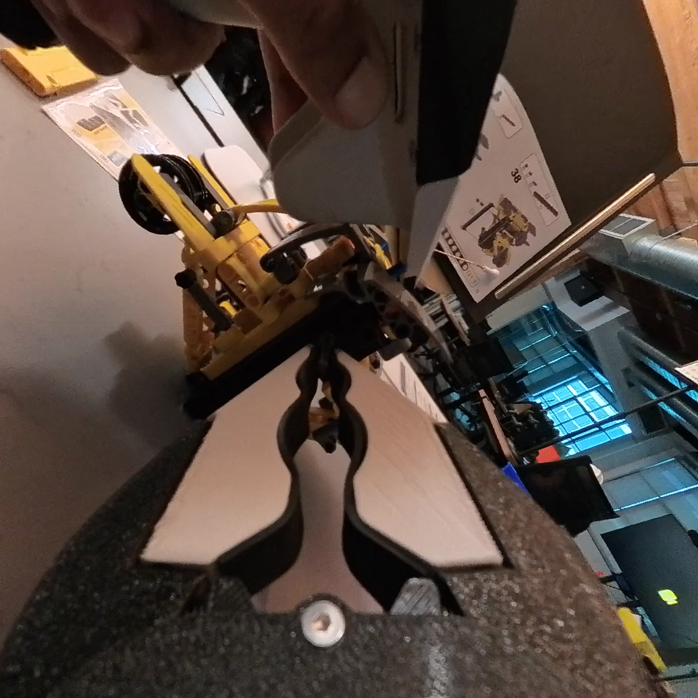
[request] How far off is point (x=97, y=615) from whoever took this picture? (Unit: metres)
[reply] 0.050m
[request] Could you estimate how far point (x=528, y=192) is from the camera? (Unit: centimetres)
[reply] 40.5cm
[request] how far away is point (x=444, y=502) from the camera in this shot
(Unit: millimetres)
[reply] 72mm
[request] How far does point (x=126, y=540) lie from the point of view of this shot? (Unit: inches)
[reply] 2.4in
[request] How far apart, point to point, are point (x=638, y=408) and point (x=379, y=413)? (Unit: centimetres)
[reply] 244.3cm
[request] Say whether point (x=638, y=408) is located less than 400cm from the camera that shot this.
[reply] yes
